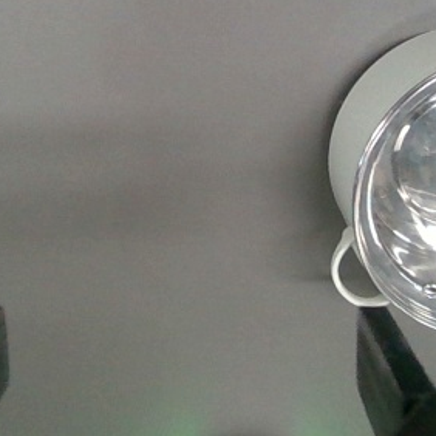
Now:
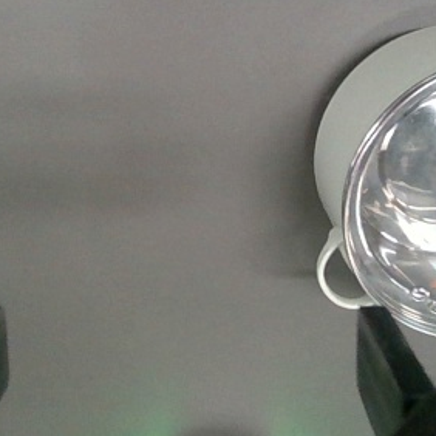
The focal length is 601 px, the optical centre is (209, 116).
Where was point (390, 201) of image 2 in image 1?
[405, 202]
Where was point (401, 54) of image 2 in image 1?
[409, 56]
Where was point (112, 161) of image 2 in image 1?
[133, 167]
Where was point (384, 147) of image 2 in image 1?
[396, 149]
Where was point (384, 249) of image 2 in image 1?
[397, 248]
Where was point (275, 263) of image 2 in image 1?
[295, 267]
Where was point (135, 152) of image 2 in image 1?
[155, 158]
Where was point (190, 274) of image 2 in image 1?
[211, 278]
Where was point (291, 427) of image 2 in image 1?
[316, 435]
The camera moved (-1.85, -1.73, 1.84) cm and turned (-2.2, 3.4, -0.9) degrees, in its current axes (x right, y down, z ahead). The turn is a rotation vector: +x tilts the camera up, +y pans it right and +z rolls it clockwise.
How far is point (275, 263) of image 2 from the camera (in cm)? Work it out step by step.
Match in image 1: (295, 267)
Lens distortion: small
Without the rotation = (295, 267) rotated by (2.2, -3.4, 0.9) degrees = (256, 243)
Disparity in y = 243 − 263 = -20 px
Pixels from centre = 243 − 116 = 127 px
Depth = (focal length × move down − pixels from centre × move ahead) / disparity = (601 × (-1.73) − 127 × 1.84) / (-20) = (-1039.73 − 233.68) / (-20) = -1273.41 / (-20) = 63.7 cm
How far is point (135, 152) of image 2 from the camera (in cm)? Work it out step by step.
Match in image 1: (155, 158)
Lens distortion: small
Without the rotation = (155, 158) rotated by (2.2, -3.4, 0.9) degrees = (118, 134)
Disparity in y = 134 − 152 = -18 px
Pixels from centre = 134 − 116 = 18 px
Depth = (focal length × move down − pixels from centre × move ahead) / disparity = (601 × (-1.73) − 18 × 1.84) / (-18) = (-1039.73 − 33.12) / (-18) = -1072.85 / (-18) = 59.6 cm
